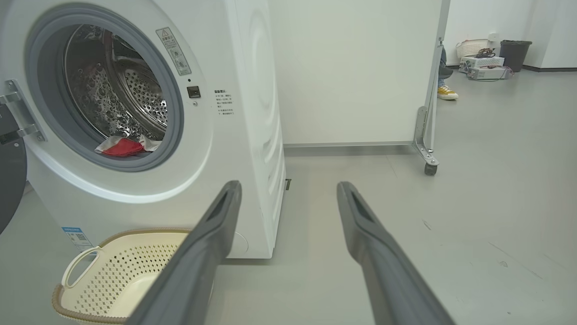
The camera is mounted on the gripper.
[request] quick check: pixel column 491, row 157 or pixel column 208, row 138 closer to cam?
[reply] pixel column 208, row 138
[request] Tell me the distance between the camera and pixel column 347, row 130. Answer in centimetres.
[reply] 112.3
[request] Give me the range from the camera to pixel column 409, row 75. Answer in centimetres.
[reply] 102.5
[request] how far away is pixel column 166, row 150 from the camera in this shot
Answer in centimetres.
[reply] 52.9
[request] What's the depth of pixel column 497, row 235 in this frame, in centimetres?
[reply] 67.1
